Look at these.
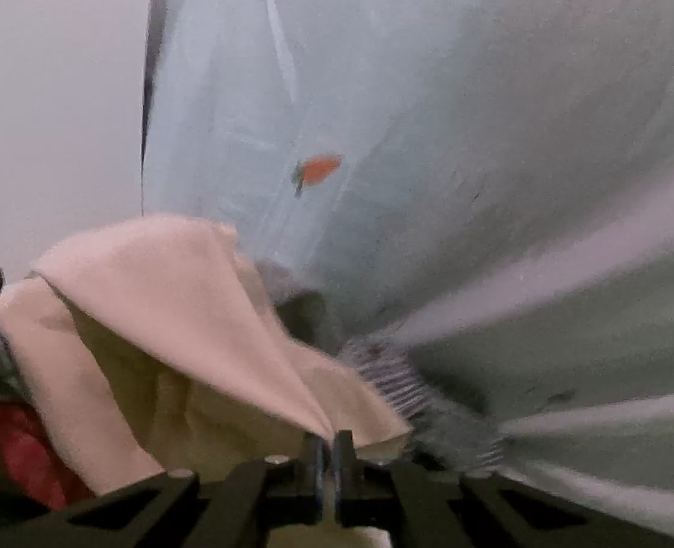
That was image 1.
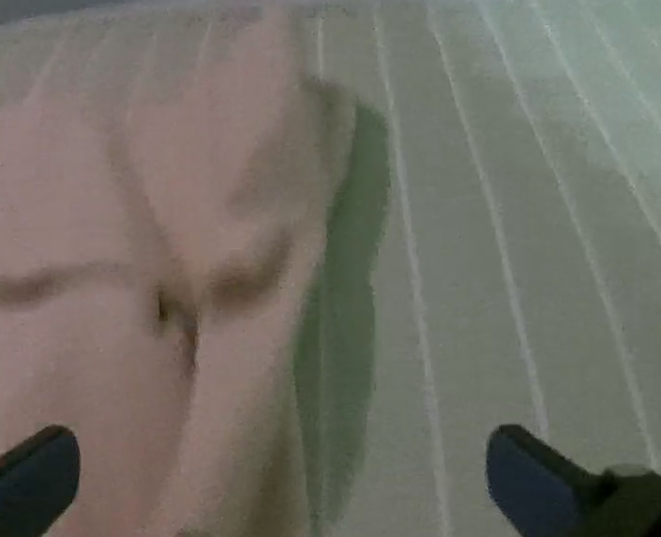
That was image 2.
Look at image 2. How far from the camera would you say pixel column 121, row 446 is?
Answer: 22.3 centimeters.
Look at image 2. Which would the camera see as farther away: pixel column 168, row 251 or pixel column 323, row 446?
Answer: Pixel column 168, row 251.
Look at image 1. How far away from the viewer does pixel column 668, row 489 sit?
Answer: 26.7 centimeters.
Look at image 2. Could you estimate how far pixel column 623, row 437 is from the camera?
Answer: 21.6 centimeters.
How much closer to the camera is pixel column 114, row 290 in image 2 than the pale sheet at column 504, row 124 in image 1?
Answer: 6.4 centimeters.
